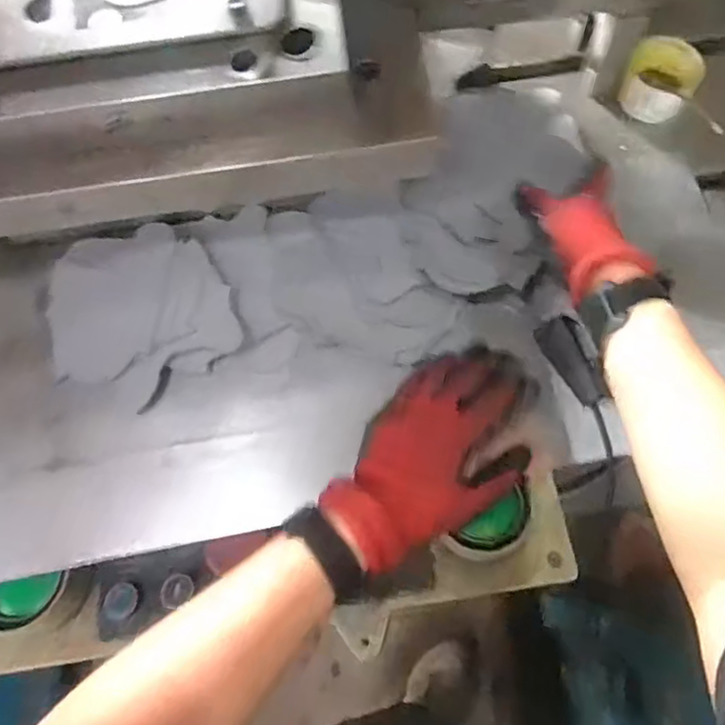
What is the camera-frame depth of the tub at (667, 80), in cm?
61.8
